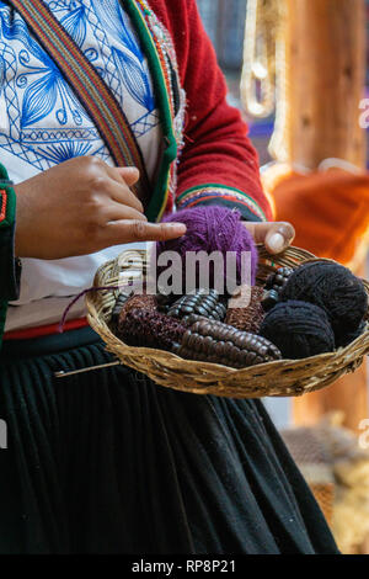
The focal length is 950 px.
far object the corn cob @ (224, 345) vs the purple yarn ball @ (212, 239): the purple yarn ball
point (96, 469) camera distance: 0.956 m
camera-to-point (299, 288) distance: 1.011 m
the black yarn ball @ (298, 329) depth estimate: 0.921 m
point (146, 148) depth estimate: 1.046 m
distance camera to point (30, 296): 0.963 m
